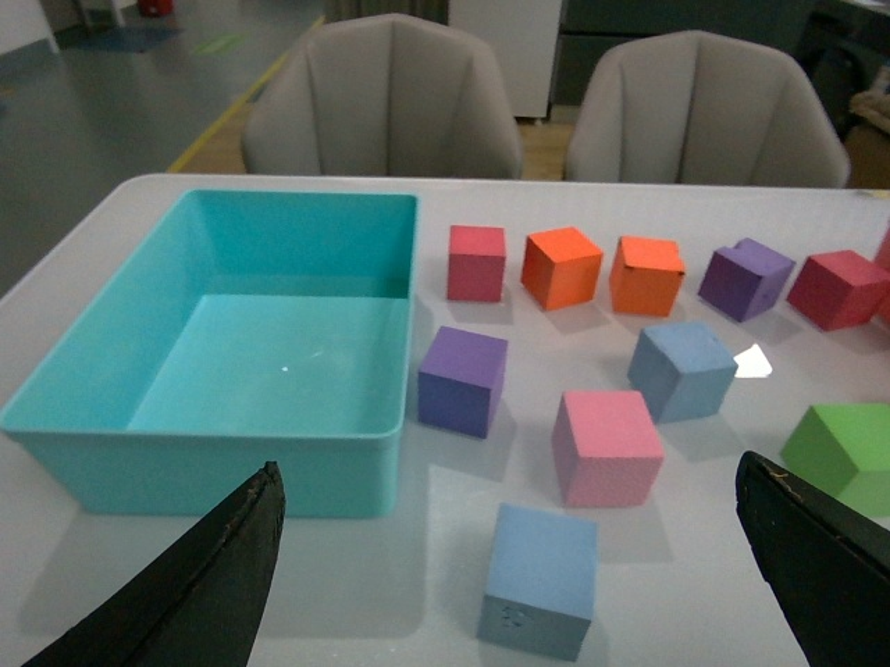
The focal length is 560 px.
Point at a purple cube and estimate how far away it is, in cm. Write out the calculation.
Pixel: (465, 361)
Edge pixels: (449, 429), (471, 332)
Size in the image = √((471 - 449)² + (429 - 332)²) = 99 px
Actual size ≈ 8.0 cm
Depth = focal length · actual size / size in the image = 560 · 8.0 / 99 = 45.3 cm
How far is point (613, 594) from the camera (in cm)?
36.2
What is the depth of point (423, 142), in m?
1.00
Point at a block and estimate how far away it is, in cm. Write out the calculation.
Pixel: (543, 569)
Edge pixels: (489, 573), (594, 592)
Size in the image = √((594 - 489)² + (592 - 573)²) = 107 px
Actual size ≈ 5.7 cm
Depth = focal length · actual size / size in the image = 560 · 5.7 / 107 = 29.8 cm
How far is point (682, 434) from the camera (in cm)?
46.7
